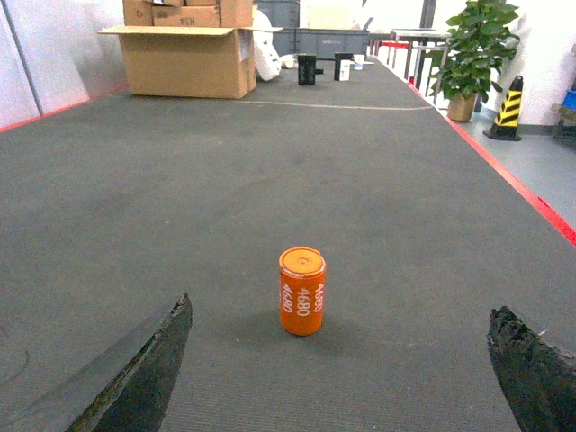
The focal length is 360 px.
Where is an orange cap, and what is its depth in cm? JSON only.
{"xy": [302, 290], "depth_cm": 33.6}
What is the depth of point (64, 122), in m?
1.085
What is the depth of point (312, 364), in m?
0.337
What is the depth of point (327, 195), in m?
0.667
